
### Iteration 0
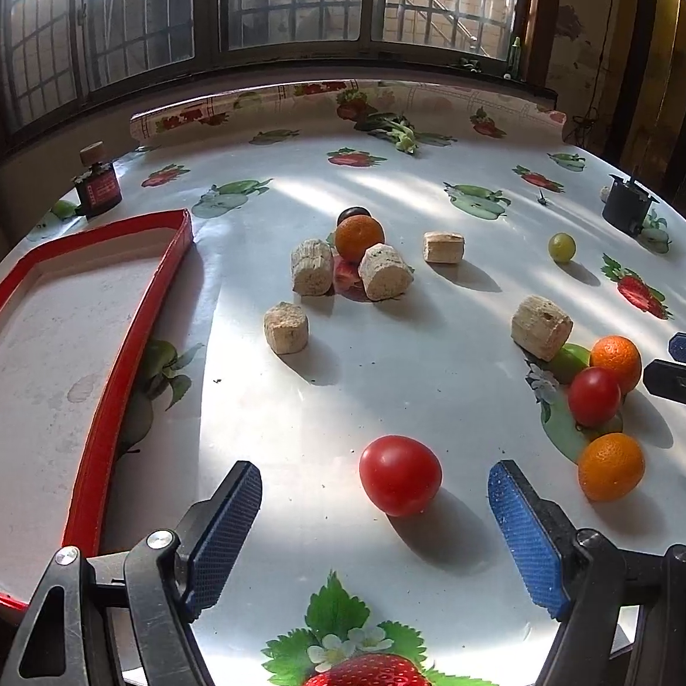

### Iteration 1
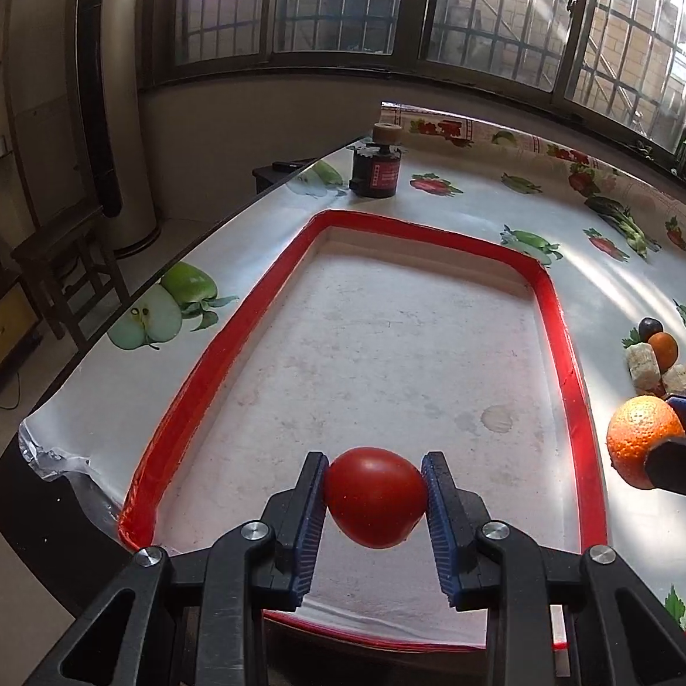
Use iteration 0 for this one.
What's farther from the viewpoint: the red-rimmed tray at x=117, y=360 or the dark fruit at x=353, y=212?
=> The dark fruit
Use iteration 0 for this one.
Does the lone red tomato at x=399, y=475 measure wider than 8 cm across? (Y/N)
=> N
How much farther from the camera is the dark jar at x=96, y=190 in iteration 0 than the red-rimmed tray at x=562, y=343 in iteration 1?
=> 8.0 cm
